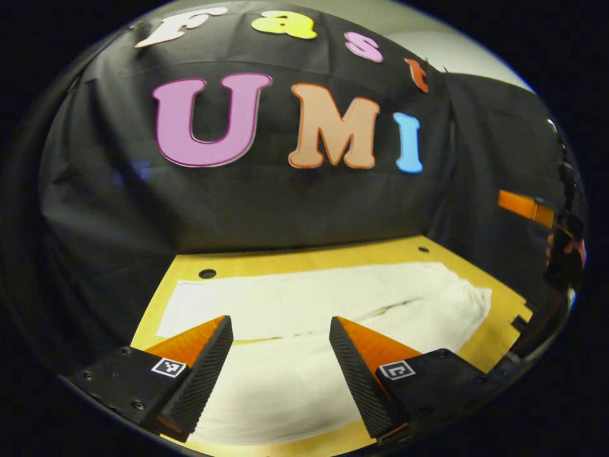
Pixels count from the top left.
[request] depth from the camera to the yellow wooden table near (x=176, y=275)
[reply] 466 millimeters.
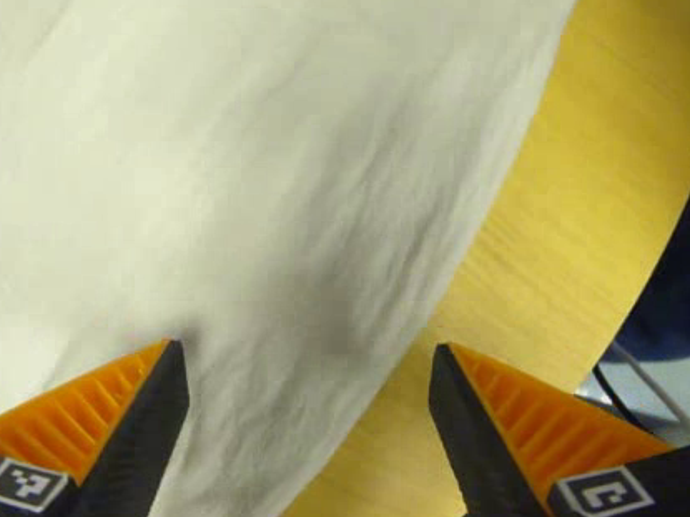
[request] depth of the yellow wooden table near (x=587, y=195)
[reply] 177 millimeters.
